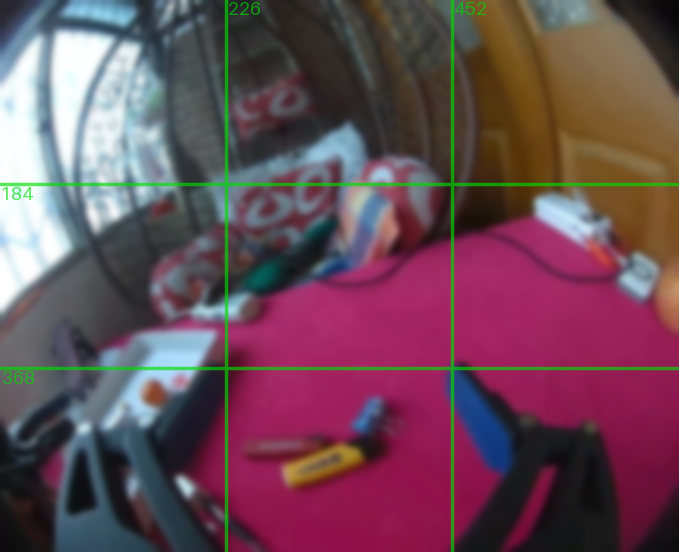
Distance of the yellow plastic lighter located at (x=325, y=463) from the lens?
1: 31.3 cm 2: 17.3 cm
2

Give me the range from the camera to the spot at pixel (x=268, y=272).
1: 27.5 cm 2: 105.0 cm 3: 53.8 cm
3

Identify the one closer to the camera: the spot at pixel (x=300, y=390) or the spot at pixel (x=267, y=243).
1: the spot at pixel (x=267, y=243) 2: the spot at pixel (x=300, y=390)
2

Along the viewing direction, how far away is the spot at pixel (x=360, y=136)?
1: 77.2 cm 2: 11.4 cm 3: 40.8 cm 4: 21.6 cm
1

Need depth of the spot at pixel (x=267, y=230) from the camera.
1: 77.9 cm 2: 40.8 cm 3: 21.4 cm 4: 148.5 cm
1

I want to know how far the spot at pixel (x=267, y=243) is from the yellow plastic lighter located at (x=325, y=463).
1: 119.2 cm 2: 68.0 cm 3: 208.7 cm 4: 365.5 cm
2

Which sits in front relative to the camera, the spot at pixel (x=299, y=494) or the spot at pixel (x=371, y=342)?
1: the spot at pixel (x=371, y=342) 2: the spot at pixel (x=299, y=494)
2

